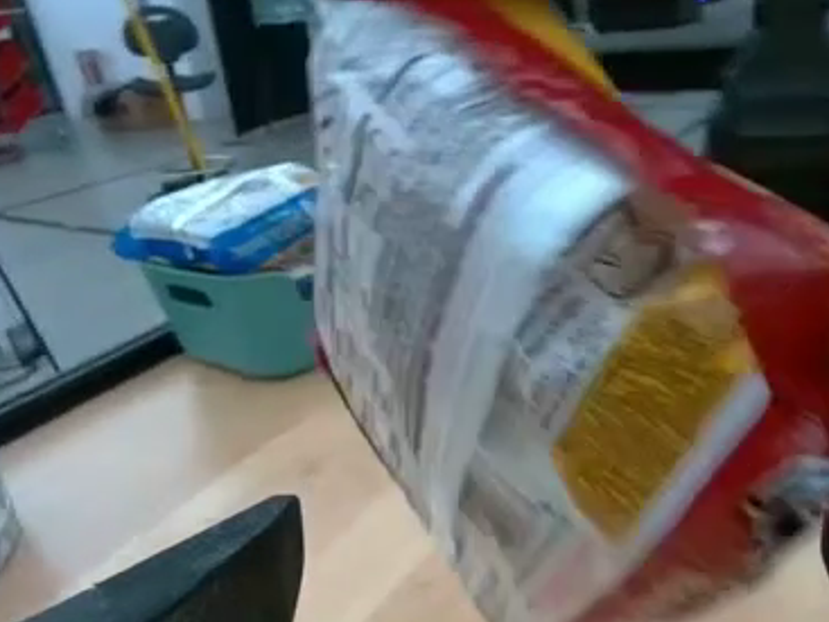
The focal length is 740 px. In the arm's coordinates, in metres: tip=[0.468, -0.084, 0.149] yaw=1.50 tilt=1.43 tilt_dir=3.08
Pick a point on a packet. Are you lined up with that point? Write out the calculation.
Packet: at (588, 353)
Spot straight below the gripper: (567, 535)
Offset right in the picture ≈ 0.003 m
Offset up in the picture ≈ -0.010 m, ignoring height (the point only appears above the landing spot because of the viewpoint)
Picture right, in the arm's axes = (cos(yaw), sin(yaw)) = (cos(1.50), sin(1.50)) = (0.071, 0.997)
Picture up, in the arm's axes = (-sin(yaw), cos(yaw)) = (-0.997, 0.071)
Move = offset right · picture right + offset up · picture up = 0.003 · (0.071, 0.997) + (-0.010) · (-0.997, 0.071) = (0.010, 0.002) m
New position = tip + move = (0.468, -0.084) + (0.010, 0.002) = (0.478, -0.082) m
Length of the move = √(0.010² + 0.002²) = 0.010 m
Lined up (within 0.02 m)? 0.010 < 0.02, so yes
